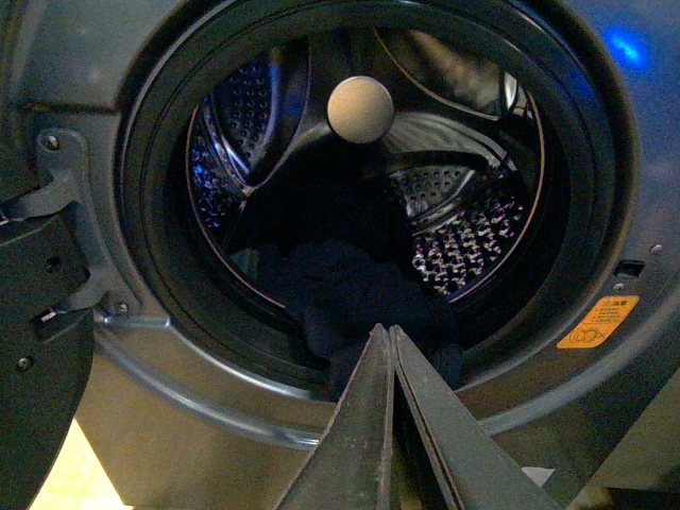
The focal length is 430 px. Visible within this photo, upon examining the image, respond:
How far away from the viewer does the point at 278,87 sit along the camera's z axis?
69.3 centimetres

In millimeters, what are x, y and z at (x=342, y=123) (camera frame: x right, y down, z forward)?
(4, -228, 703)

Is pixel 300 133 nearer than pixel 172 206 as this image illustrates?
No

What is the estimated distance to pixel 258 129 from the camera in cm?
73.5

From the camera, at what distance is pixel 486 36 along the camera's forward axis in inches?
9.34

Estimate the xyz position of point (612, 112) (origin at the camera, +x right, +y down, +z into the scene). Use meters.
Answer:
(0.172, -0.094, 0.265)

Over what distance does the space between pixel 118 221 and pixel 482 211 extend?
605 millimetres

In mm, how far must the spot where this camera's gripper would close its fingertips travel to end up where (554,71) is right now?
228

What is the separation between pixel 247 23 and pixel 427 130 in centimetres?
53.5

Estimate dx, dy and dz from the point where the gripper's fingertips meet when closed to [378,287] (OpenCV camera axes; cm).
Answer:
(3.7, 1.3, 41.2)

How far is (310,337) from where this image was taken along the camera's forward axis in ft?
1.448

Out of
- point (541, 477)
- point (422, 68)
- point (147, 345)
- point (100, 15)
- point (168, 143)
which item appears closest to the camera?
point (100, 15)

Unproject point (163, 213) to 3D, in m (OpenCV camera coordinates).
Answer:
(-0.137, -0.038, 0.328)

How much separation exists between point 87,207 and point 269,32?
0.613 ft

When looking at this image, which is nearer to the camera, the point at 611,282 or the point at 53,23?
the point at 53,23

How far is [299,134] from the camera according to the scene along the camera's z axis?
0.729m

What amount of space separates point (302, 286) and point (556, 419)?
1.032ft

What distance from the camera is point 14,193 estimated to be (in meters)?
0.267

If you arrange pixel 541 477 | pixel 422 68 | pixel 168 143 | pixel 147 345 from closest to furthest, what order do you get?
pixel 168 143, pixel 147 345, pixel 541 477, pixel 422 68

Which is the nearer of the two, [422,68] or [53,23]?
[53,23]

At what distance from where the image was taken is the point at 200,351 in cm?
40.7

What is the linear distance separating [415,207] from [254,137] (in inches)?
12.66

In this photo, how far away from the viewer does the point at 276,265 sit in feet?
1.907

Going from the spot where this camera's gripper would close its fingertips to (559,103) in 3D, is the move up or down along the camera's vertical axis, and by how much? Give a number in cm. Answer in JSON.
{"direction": "up", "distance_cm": 11.7}

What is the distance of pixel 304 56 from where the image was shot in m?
0.661

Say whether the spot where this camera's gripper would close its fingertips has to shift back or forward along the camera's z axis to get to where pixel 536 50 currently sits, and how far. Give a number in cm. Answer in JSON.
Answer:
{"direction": "forward", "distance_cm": 13.9}
